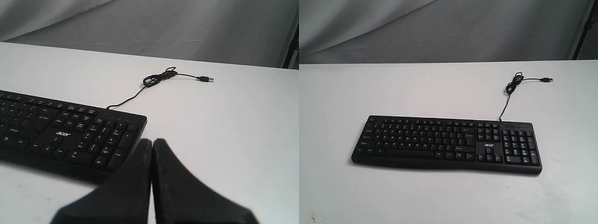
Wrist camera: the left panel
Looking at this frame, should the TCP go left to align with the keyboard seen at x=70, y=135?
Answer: Yep
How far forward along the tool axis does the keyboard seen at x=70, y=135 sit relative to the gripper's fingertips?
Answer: About 21.5 centimeters
